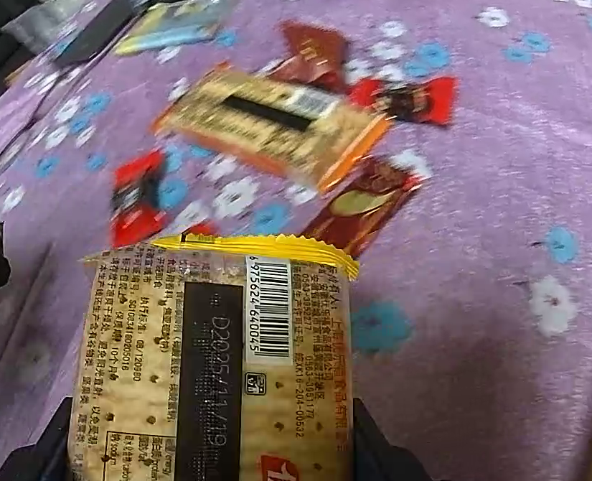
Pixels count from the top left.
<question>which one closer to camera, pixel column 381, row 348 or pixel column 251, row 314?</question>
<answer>pixel column 251, row 314</answer>
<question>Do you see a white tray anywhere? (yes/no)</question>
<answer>no</answer>
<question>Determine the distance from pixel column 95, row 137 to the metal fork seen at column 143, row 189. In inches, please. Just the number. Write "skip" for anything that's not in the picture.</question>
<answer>skip</answer>
